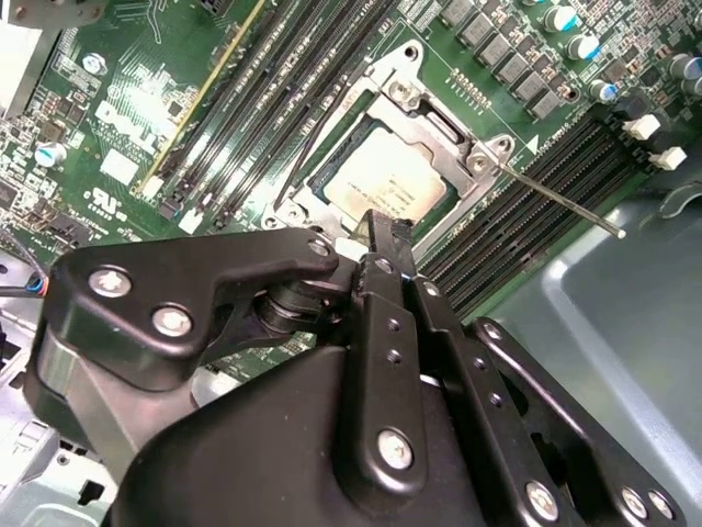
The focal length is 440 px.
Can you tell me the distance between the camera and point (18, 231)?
20.4 cm

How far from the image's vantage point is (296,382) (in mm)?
75

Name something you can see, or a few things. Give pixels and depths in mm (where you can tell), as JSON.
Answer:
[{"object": "cpu cover", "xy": [439, 115], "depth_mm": 178}, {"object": "thin locking lever", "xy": [559, 200]}]

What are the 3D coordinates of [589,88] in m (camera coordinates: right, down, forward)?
(0.098, -0.071, 0.176)

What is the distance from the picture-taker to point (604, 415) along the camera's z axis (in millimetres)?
153

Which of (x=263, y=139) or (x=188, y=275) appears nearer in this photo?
(x=188, y=275)

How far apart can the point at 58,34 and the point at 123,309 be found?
15.5 centimetres

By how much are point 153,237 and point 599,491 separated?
19.7cm

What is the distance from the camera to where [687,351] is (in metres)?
0.147

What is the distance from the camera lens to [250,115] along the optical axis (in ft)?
0.580

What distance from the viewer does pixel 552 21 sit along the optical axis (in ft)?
0.518

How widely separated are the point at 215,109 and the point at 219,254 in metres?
0.108

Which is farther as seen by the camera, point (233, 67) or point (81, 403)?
point (233, 67)

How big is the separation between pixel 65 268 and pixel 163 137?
13.3 centimetres

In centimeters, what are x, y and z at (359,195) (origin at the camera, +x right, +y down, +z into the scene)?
(0.4, -2.8, 19.0)

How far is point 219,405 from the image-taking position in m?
0.065

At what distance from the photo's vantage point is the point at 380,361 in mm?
80

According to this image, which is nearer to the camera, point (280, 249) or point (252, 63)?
point (280, 249)
